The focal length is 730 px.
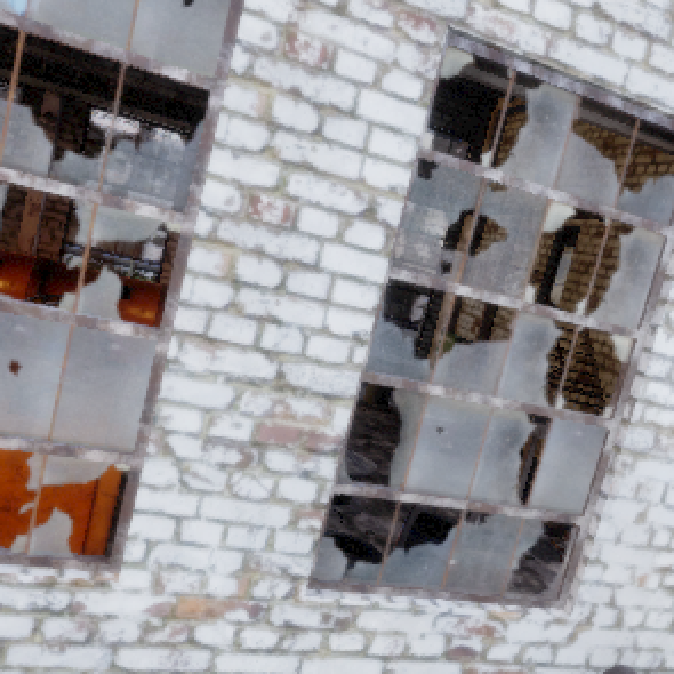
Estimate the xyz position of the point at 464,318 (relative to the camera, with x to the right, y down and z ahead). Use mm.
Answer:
(4480, -599, 24692)

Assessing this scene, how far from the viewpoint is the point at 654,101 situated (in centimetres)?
654

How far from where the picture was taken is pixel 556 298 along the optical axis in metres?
32.3

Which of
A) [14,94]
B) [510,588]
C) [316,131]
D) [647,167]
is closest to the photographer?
[316,131]

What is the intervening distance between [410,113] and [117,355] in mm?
14945

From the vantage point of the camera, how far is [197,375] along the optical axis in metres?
6.15

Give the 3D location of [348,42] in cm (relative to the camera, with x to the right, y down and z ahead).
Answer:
(13, -234, 592)

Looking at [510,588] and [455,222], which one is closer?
[510,588]

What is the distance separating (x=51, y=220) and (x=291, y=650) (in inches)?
750

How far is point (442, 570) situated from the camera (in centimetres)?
942

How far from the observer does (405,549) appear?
31.7ft

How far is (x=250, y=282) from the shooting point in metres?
6.10

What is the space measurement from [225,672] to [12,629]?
1.80 m

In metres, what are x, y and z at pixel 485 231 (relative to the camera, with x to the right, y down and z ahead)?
(5.15, -3.55, 24.53)

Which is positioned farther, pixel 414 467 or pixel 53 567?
pixel 414 467

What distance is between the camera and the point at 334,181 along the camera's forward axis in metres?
6.09

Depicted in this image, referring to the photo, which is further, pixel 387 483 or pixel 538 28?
pixel 387 483

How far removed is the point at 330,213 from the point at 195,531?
115 inches

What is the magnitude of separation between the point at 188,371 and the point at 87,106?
61.8ft

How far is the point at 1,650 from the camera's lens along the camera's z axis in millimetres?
6231

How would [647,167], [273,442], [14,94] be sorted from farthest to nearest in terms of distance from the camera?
1. [14,94]
2. [647,167]
3. [273,442]

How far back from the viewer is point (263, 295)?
6.15 metres

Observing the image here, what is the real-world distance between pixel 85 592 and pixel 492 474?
12798 millimetres
